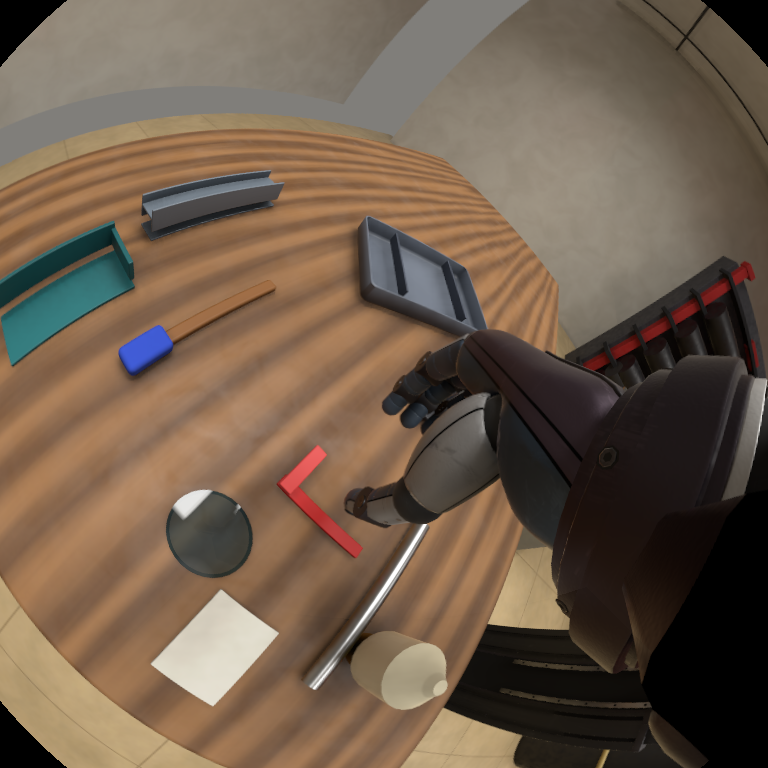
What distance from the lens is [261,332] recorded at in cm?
26.2

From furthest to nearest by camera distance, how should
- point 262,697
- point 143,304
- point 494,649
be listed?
point 494,649
point 143,304
point 262,697

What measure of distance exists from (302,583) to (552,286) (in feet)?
4.361

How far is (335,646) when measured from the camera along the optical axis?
6.48 inches

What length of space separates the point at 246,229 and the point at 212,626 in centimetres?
39.2

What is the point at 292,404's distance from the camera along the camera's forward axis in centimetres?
25.2

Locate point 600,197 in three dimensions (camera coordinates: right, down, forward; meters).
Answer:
(2.662, -2.293, 2.502)

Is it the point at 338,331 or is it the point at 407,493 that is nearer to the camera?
the point at 407,493

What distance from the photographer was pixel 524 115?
2.368 m

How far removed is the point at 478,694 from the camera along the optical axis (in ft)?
1.296

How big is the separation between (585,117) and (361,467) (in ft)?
14.526

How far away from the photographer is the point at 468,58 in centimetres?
212.7

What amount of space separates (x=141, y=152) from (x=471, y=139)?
4200 millimetres

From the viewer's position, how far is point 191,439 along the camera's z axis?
190 mm

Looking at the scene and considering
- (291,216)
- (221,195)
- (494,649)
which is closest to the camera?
(221,195)

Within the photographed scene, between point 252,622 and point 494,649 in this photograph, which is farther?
point 494,649

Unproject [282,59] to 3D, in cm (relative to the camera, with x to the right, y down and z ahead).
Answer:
(-126.0, -402.8, 197.7)

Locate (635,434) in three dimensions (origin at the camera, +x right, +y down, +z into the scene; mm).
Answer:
(38, 8, 34)

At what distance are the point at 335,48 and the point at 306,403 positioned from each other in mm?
5026

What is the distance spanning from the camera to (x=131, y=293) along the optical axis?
0.639ft

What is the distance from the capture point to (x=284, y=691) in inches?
5.23

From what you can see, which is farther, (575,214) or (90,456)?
(575,214)

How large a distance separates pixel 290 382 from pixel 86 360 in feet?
0.610
